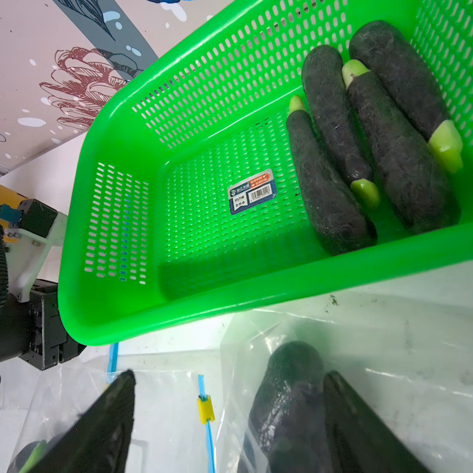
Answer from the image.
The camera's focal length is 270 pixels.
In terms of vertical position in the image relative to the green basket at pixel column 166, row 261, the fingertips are further down.
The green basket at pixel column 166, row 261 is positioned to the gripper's left.
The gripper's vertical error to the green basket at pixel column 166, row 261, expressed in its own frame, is 8.4 centimetres down.
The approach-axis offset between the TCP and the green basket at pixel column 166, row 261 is 21.0 centimetres.
